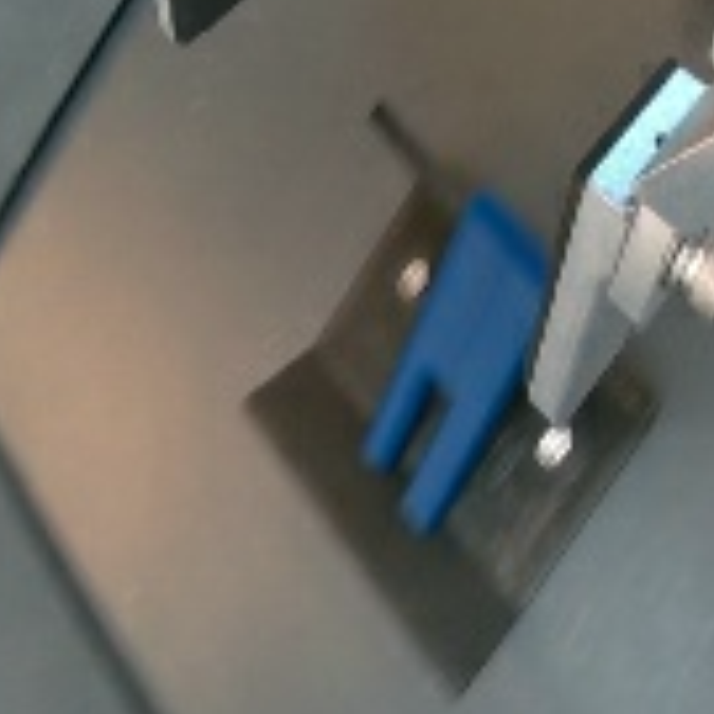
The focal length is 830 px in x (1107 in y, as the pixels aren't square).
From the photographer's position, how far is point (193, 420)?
0.384 m

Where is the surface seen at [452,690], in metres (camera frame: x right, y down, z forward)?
(0.034, 0.089, 0.299)

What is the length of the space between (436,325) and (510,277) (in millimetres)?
36

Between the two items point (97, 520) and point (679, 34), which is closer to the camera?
point (679, 34)

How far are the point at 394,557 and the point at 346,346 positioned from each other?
7.3 centimetres

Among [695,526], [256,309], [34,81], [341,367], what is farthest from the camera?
[34,81]

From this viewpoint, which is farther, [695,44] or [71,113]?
[71,113]

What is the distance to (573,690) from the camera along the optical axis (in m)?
0.322

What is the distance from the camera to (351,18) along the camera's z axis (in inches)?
14.65

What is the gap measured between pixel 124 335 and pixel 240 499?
0.087 metres

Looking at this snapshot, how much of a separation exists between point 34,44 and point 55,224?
0.068 m

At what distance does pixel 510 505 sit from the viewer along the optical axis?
12.88 inches

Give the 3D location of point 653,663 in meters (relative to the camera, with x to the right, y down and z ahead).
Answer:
(0.110, 0.086, 0.313)

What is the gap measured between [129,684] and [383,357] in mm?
168

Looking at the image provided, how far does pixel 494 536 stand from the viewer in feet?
1.077

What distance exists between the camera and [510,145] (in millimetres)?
345

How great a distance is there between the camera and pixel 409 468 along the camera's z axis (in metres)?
0.341

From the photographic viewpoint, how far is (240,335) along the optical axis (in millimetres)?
379

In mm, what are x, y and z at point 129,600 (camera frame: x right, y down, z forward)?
(-107, 86, 388)

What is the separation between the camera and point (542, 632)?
32.7 centimetres

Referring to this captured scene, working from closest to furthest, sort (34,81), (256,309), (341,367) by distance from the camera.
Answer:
(341,367)
(256,309)
(34,81)

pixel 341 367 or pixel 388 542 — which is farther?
pixel 341 367

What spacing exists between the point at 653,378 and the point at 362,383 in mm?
115
